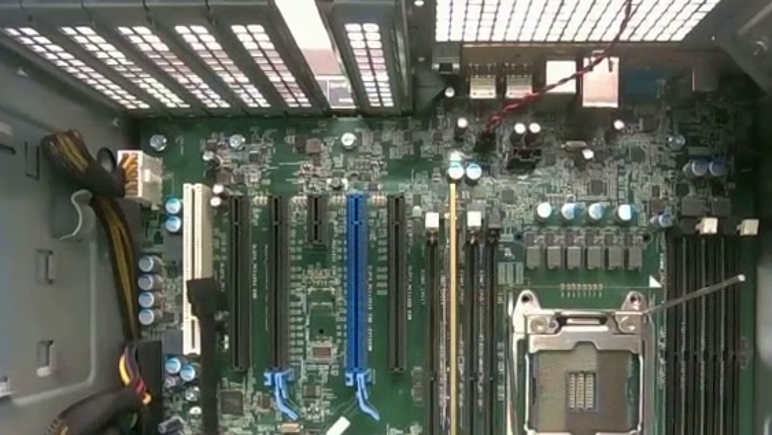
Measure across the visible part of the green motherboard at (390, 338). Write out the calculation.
Real size ≈ 30.6 cm
Opposite edges: (164, 344), (751, 331)
Apparent size = √((751 − 164)² + (344 − 331)²) = 587 px
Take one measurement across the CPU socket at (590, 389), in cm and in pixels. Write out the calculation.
Real size ≈ 7.6 cm
Opposite edges: (509, 388), (654, 390)
Apparent size = √((654 − 509)² + (390 − 388)²) = 145 px
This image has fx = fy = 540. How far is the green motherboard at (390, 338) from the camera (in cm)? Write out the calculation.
Distance from the camera = focal length × real size / apparent size = 540 × 30.6 / 587 = 28.1 cm
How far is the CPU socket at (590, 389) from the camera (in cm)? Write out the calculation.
Distance from the camera = focal length × real size / apparent size = 540 × 7.6 / 145 = 28.3 cm
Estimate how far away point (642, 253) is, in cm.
28.0
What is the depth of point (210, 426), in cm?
27.8
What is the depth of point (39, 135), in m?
0.22
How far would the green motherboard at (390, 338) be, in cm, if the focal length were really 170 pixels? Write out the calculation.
Distance from the camera = focal length × real size / apparent size = 170 × 30.6 / 587 = 8.9 cm
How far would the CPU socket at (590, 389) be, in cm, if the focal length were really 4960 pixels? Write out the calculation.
Distance from the camera = focal length × real size / apparent size = 4960 × 7.6 / 145 = 260.0 cm
